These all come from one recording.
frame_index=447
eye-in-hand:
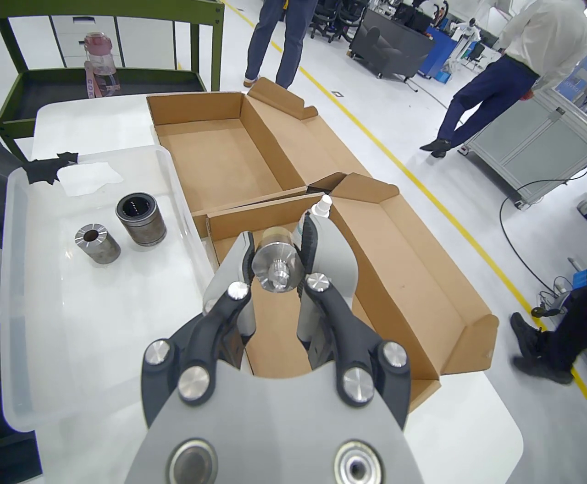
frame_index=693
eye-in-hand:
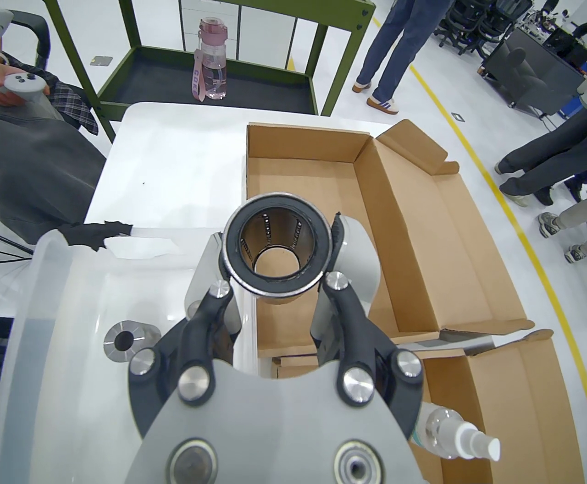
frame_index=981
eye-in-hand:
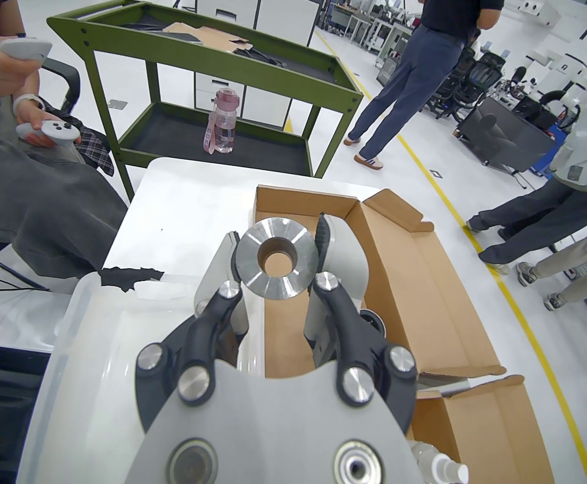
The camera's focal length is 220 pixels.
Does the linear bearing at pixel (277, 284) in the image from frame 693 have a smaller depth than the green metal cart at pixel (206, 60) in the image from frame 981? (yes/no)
Yes
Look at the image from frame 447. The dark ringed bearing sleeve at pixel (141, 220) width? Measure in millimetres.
52
